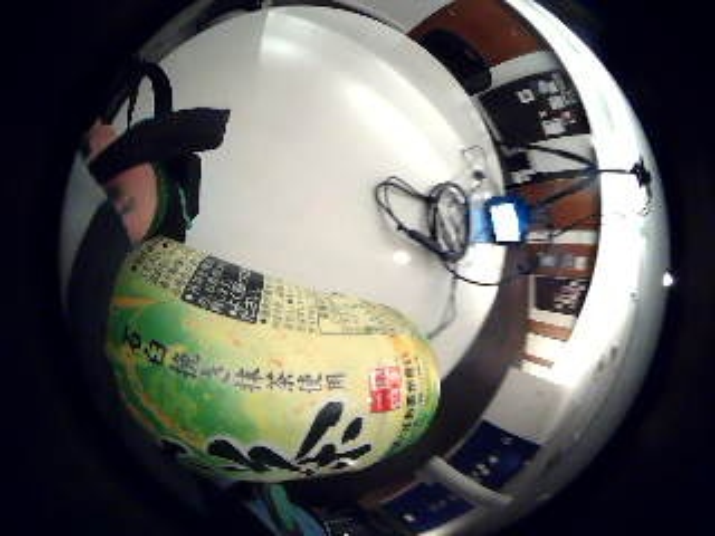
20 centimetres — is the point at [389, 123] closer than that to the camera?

nope

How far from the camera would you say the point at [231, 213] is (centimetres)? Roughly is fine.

14 centimetres

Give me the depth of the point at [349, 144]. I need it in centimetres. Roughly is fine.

21 centimetres

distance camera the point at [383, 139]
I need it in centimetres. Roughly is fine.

24 centimetres

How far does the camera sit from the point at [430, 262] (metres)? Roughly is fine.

0.30 metres

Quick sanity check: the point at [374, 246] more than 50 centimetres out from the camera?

nope

